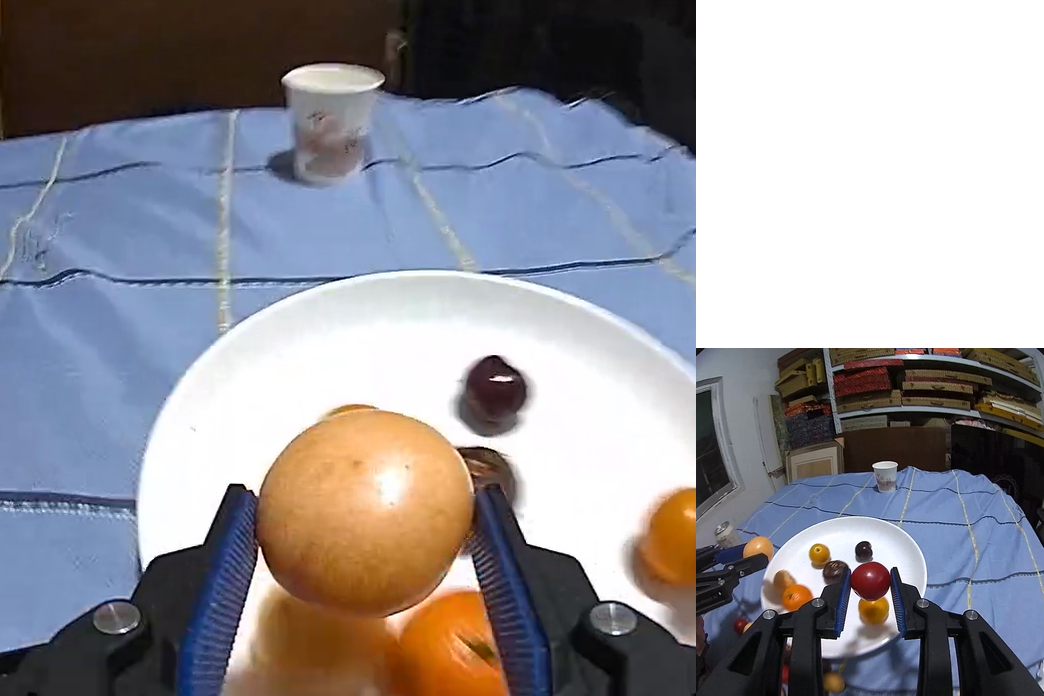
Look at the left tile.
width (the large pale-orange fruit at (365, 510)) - 3.9 centimetres.
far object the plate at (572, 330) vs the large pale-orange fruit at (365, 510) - The plate.
